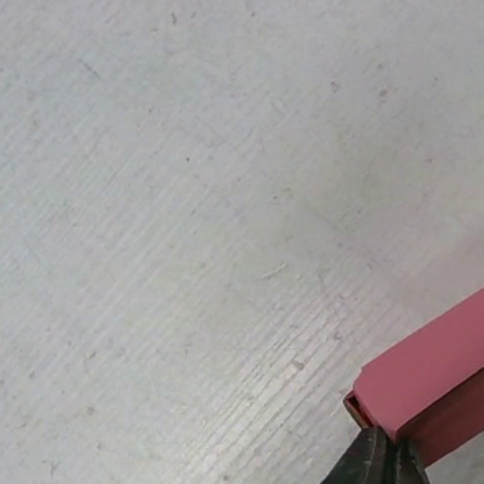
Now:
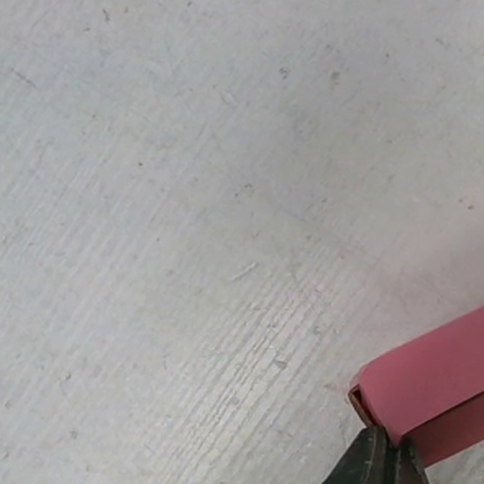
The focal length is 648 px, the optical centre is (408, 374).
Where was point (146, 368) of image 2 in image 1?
[168, 354]
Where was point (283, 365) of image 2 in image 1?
[300, 366]
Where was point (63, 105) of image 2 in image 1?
[123, 97]
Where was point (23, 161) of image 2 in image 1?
[79, 146]
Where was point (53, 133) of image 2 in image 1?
[110, 122]
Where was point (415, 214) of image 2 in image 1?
[446, 233]
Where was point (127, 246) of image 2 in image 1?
[165, 236]
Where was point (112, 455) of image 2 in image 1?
[124, 435]
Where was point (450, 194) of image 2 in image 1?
[482, 217]
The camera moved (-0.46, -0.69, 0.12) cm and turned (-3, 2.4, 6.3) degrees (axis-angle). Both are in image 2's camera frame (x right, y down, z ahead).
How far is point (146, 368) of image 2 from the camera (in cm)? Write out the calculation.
Match in image 1: (168, 354)
Lens distortion: small
Without the rotation = (168, 354) rotated by (3, -2.4, -6.3) degrees = (134, 348)
Disparity in y = 348 − 368 = -20 px
Pixels from centre = 348 − 374 = -26 px
Depth = (focal length × move down − pixels from centre × move ahead) ÷ disparity = (648 × (-0.69) − (-26) × 0.12) ÷ (-20) = (-447.12 − (-3.12)) ÷ (-20) = -444 ÷ (-20) = 22.2 cm
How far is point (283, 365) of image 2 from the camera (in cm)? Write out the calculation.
Match in image 1: (300, 366)
Lens distortion: small
Without the rotation = (300, 366) rotated by (3, -2.4, -6.3) degrees = (270, 345)
Disparity in y = 345 − 365 = -20 px
Pixels from centre = 345 − 374 = -29 px
Depth = (focal length × move down − pixels from centre × move ahead) ÷ disparity = (648 × (-0.69) − (-29) × 0.12) ÷ (-20) = (-447.12 − (-3.48)) ÷ (-20) = -443.64 ÷ (-20) = 22.2 cm
